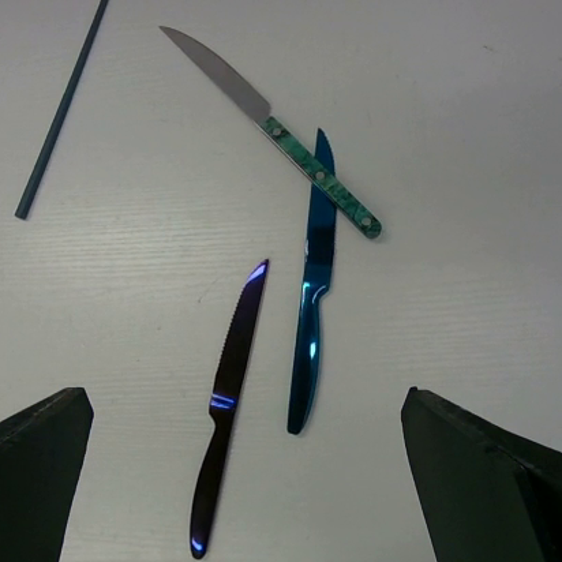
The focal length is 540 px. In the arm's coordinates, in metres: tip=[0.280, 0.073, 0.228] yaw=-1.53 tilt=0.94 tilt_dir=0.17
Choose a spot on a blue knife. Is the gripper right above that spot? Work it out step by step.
Blue knife: at (321, 214)
Spot straight below the gripper: (305, 380)
Error right in the image ≈ 0.013 m
Error up in the image ≈ 0.116 m
Image right, in the arm's axes = (cos(yaw), sin(yaw)) = (cos(-1.53), sin(-1.53)) = (0.041, -0.999)
Image up, in the arm's axes = (-sin(yaw), cos(yaw)) = (0.999, 0.041)
Move = error right * image right + error up * image up = 0.013 * (0.041, -0.999) + 0.116 * (0.999, 0.041) = (0.116, -0.008) m
New position = tip + move = (0.280, 0.073) + (0.116, -0.008) = (0.396, 0.065) m
Distance to move = sqrt(0.116^2 + (-0.008)^2) = 0.116 m
Lined up (within 0.02 m)? 0.116 >= 0.02, so no
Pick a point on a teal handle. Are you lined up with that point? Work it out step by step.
Teal handle: at (318, 173)
Spot straight below the gripper: (305, 380)
Error right in the image ≈ 0.011 m
Error up in the image ≈ 0.142 m
Image right, in the arm's axes = (cos(yaw), sin(yaw)) = (cos(-1.53), sin(-1.53)) = (0.041, -0.999)
Image up, in the arm's axes = (-sin(yaw), cos(yaw)) = (0.999, 0.041)
Move = error right * image right + error up * image up = 0.011 * (0.041, -0.999) + 0.142 * (0.999, 0.041) = (0.142, -0.005) m
New position = tip + move = (0.280, 0.073) + (0.142, -0.005) = (0.422, 0.068) m
Distance to move = sqrt(0.142^2 + (-0.005)^2) = 0.142 m
Lined up (within 0.02 m)? 0.142 >= 0.02, so no
